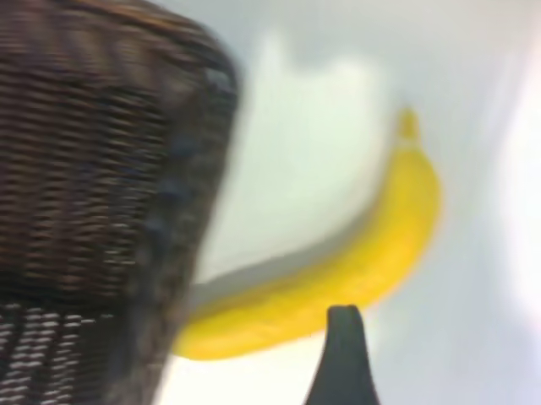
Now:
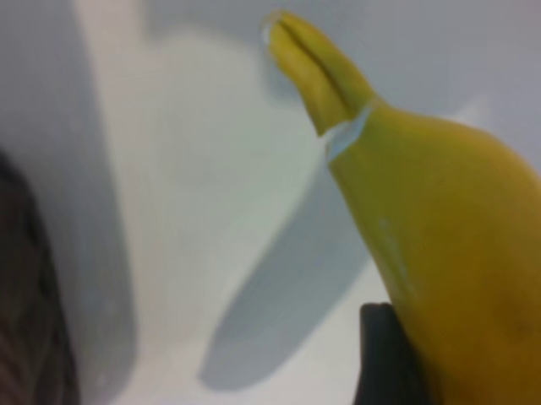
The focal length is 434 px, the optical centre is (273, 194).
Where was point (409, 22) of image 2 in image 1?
[431, 136]
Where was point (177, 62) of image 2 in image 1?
[307, 111]
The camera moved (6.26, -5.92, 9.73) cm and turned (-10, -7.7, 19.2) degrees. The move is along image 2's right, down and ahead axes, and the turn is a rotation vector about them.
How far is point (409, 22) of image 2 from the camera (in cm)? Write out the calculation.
Match in image 1: (431, 136)
Lens distortion: small
Without the rotation = (431, 136) rotated by (10, 7.7, -19.2) degrees = (465, -14)
Disparity in x = 465 − 409 = 56 px
Pixels from centre = 465 − 273 = 192 px
Depth = (focal length × move right − pixels from centre × move ahead) ÷ disparity = (434 × 6.26 − 192 × 9.73) ÷ 56 = (2716.84 − 1868.16) ÷ 56 = 848.68 ÷ 56 = 15.2 cm
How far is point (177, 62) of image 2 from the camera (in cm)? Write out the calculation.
Match in image 1: (307, 111)
Lens distortion: small
Without the rotation = (307, 111) rotated by (10, 7.7, -19.2) degrees = (324, 11)
Disparity in x = 324 − 177 = 147 px
Pixels from centre = 324 − 273 = 51 px
Depth = (focal length × move right − pixels from centre × move ahead) ÷ disparity = (434 × 6.26 − 51 × 9.73) ÷ 147 = (2716.84 − 496.23) ÷ 147 = 2220.61 ÷ 147 = 15.1 cm
